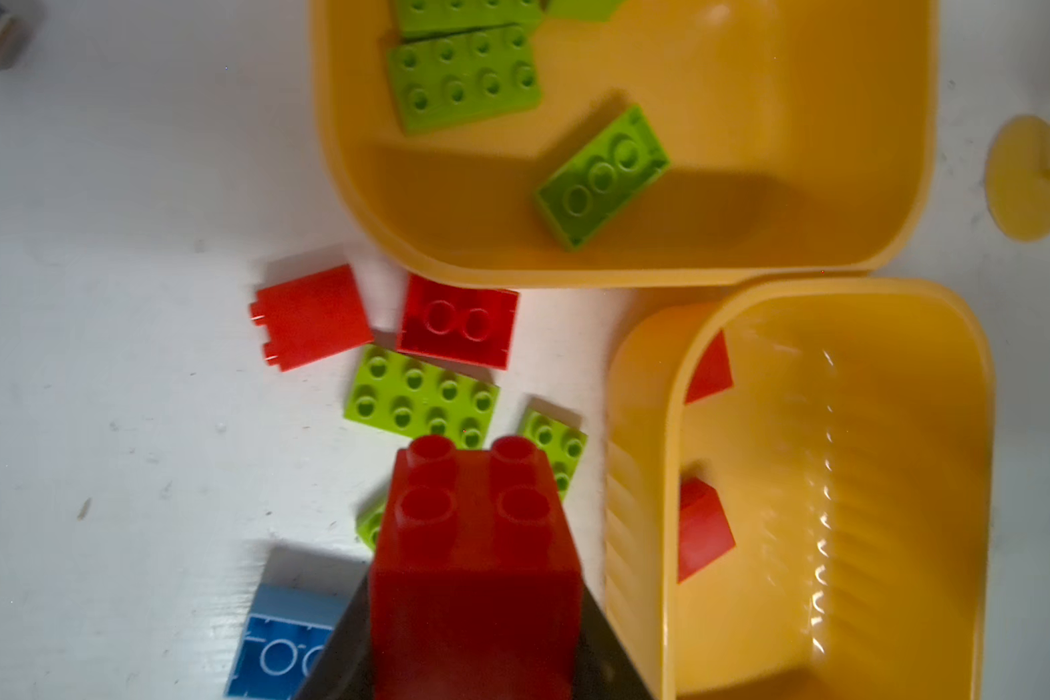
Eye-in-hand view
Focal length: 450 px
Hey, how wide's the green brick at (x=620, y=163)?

Roughly 0.032 m.

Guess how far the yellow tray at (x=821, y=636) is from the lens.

Roughly 0.260 m.

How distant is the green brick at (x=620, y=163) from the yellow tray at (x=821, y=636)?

Roughly 0.277 m.

